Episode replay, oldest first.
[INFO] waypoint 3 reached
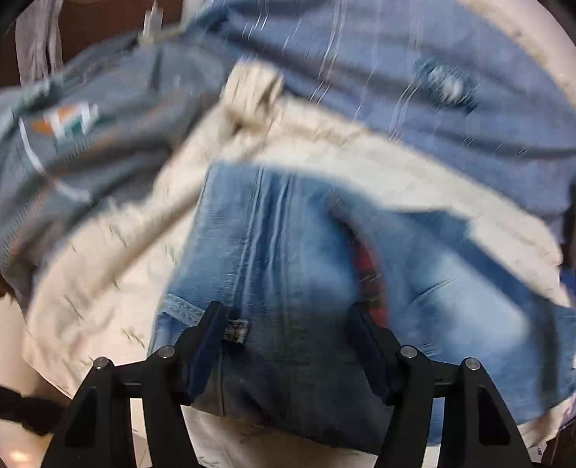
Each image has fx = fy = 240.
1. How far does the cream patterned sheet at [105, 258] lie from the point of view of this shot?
around 14.2 cm
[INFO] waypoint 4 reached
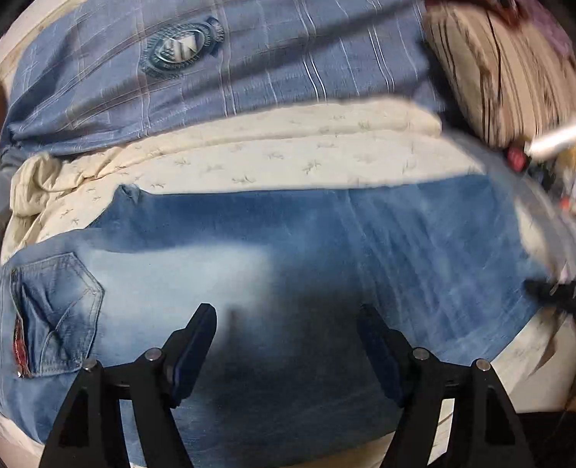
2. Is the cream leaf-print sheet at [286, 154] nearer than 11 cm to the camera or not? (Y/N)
N
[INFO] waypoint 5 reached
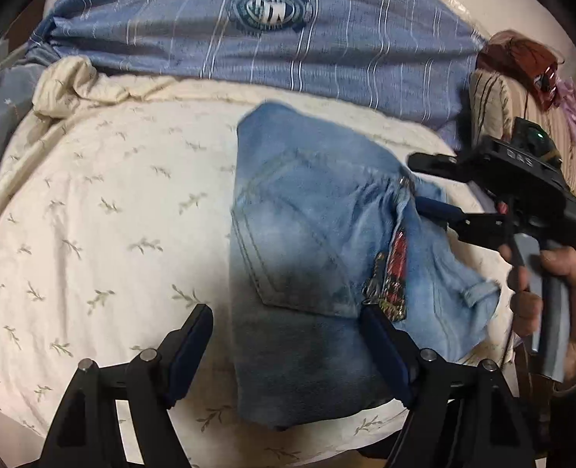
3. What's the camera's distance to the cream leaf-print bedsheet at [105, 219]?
around 14.6 cm
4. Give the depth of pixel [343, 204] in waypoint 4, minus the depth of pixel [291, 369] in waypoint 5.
9.3 cm
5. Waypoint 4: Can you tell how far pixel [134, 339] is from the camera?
around 12.0 cm
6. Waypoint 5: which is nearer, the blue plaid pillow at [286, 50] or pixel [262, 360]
pixel [262, 360]
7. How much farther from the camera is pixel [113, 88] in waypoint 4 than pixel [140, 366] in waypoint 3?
21.3 cm
